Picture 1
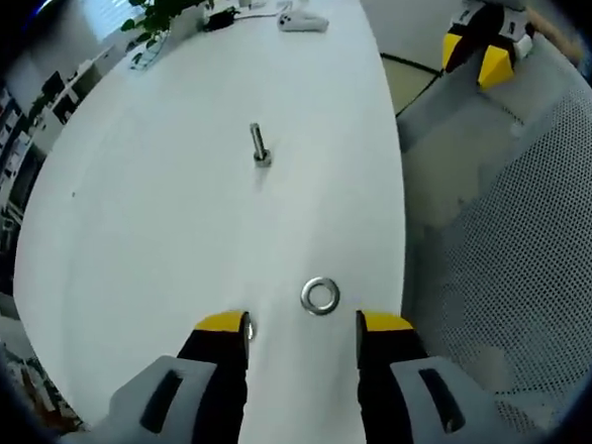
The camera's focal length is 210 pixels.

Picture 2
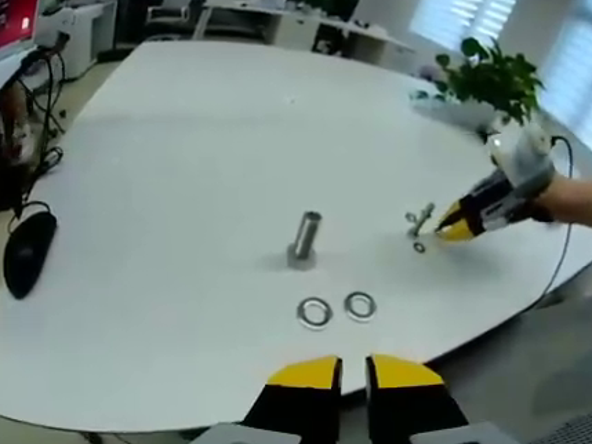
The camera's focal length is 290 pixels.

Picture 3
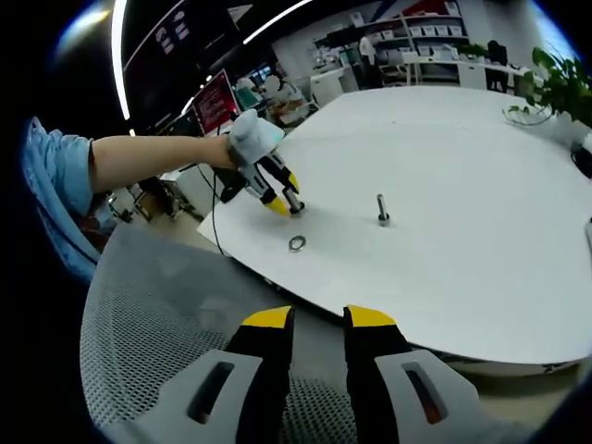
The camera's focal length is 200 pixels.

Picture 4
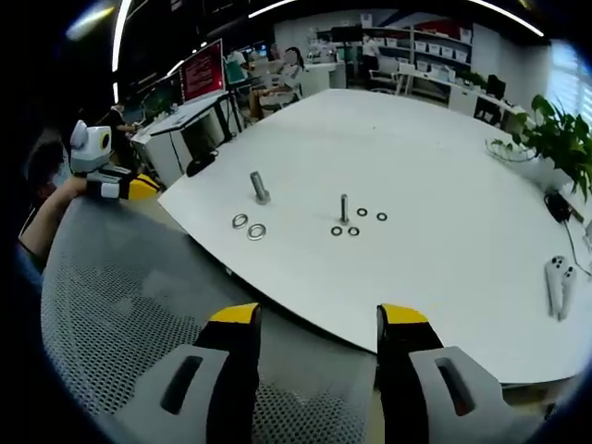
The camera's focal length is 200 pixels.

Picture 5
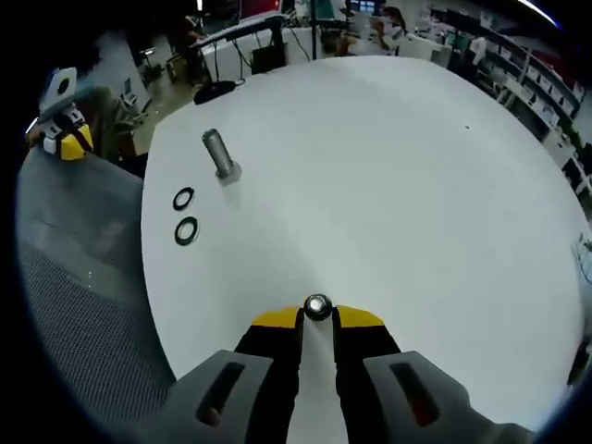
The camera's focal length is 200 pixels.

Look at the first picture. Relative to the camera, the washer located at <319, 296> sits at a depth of 19 cm.
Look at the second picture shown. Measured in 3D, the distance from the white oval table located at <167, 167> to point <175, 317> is 23 cm.
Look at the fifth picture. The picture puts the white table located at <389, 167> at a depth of 22 cm.
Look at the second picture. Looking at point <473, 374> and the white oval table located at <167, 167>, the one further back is the white oval table located at <167, 167>.
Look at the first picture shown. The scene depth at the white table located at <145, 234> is 22 cm.
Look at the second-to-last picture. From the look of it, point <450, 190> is 35 cm from the camera.
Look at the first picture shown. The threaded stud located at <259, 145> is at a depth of 21 cm.
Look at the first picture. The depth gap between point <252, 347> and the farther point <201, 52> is 22 cm.
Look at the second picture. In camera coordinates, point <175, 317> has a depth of 25 cm.
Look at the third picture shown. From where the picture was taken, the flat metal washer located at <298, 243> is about 36 cm away.
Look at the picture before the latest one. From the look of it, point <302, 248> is 31 cm from the camera.
